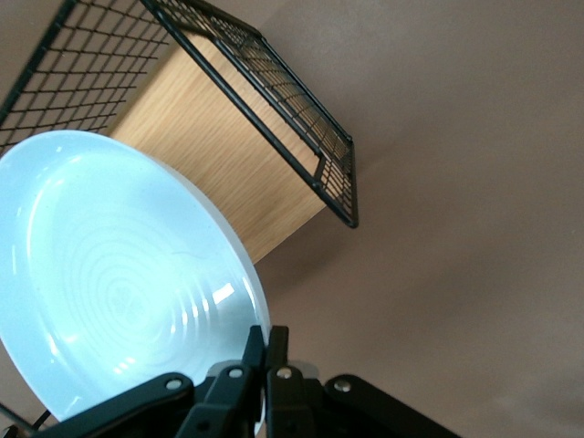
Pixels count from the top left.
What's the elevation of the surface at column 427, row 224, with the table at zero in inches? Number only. 0.0
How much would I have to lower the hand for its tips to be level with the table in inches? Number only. 10.9
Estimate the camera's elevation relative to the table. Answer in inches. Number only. 15.9
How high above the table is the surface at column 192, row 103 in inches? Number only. 6.0
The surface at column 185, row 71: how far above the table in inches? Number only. 6.0
